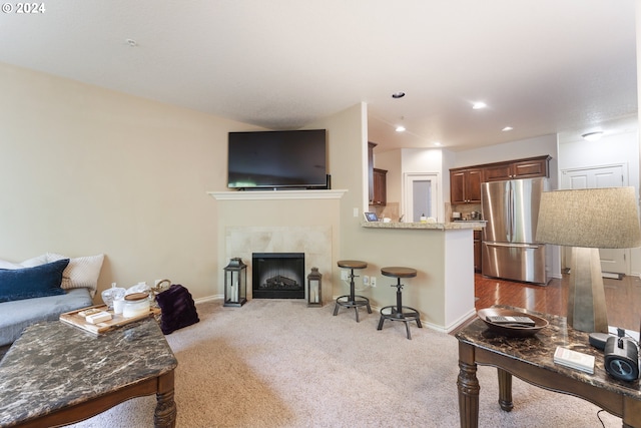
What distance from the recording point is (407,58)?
97.2 inches

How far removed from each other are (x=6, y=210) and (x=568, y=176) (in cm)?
806

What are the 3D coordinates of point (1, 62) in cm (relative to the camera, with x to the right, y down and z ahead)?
(-299, -142, 248)

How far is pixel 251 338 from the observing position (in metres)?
2.51

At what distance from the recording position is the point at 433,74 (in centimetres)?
274

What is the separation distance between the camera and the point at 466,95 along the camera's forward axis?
3.21m

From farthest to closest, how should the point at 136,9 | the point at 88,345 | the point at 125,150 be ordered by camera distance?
the point at 125,150, the point at 136,9, the point at 88,345

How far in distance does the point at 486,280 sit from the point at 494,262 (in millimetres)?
371

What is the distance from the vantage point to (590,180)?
480 centimetres

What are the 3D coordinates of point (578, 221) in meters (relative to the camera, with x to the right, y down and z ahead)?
(1.15, 0.03, 1.18)

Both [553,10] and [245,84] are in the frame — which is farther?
[245,84]

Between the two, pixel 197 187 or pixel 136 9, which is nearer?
pixel 136 9

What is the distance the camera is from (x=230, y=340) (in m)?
2.47

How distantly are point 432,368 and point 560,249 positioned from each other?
4721 mm

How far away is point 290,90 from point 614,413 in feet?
10.8

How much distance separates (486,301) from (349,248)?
6.49 ft

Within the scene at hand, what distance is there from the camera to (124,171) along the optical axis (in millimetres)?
3104

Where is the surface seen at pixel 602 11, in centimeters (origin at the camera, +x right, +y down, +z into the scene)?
(203, -145, 190)

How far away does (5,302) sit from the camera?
2168 millimetres

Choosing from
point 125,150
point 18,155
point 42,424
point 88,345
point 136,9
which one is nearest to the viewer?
point 42,424

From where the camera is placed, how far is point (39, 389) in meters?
1.06

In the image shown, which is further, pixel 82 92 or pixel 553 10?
pixel 82 92

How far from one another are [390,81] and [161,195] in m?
3.06
